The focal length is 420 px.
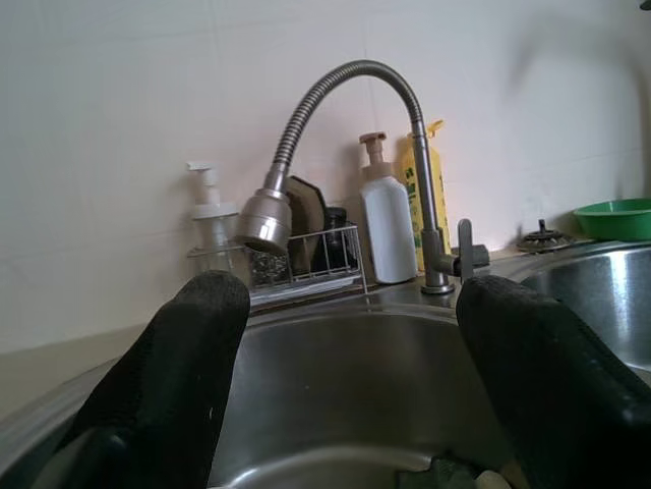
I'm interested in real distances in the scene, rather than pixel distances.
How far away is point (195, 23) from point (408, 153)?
1.015 ft

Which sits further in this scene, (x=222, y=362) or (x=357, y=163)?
(x=357, y=163)

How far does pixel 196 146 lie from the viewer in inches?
20.24

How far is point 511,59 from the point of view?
0.585 meters

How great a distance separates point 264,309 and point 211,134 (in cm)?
22.7

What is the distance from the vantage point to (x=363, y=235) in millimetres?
532

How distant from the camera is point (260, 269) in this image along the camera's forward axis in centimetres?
48.7

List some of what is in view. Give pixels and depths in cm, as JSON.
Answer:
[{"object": "faucet", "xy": [306, 113], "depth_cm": 34.4}]

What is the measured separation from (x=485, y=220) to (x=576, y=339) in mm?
567

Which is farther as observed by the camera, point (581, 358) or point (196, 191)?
point (196, 191)

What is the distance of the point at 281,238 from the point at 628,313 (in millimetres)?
461

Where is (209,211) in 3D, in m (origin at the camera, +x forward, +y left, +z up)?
(0.473, 0.137, 0.037)

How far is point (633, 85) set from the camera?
633 mm

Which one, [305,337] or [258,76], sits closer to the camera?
[305,337]

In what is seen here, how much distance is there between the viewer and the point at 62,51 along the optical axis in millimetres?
479

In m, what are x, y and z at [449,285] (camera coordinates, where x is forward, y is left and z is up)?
(0.471, -0.137, -0.048)

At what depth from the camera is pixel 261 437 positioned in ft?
1.421

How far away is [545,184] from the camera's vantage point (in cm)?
61.4
